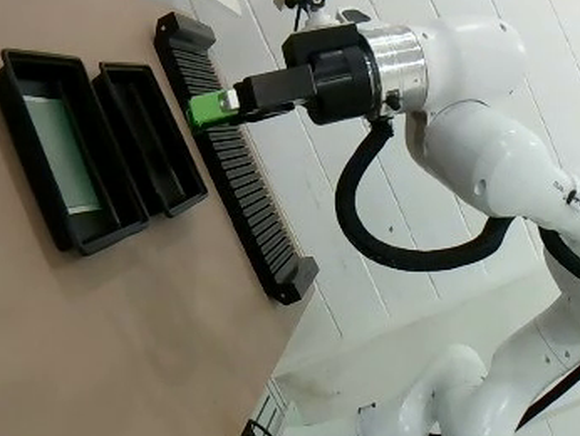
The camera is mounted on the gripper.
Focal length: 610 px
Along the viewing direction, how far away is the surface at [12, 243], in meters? 0.433 meters.
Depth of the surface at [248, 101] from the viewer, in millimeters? About 519 millimeters.
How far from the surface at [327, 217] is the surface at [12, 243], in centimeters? They're about 172.4 centimeters apart.
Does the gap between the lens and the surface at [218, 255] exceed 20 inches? yes
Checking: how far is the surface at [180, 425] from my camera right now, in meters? The depth is 0.544 meters.
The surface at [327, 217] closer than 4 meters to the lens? yes
